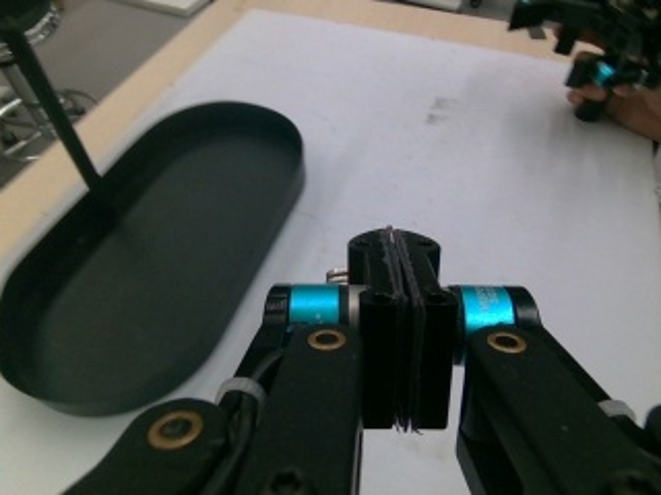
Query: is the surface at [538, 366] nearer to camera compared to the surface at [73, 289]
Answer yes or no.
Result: Yes
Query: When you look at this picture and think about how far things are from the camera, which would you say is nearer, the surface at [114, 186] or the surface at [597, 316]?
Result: The surface at [597, 316]
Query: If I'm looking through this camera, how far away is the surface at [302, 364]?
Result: 6.6 cm
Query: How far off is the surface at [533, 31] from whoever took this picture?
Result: 58.1 cm
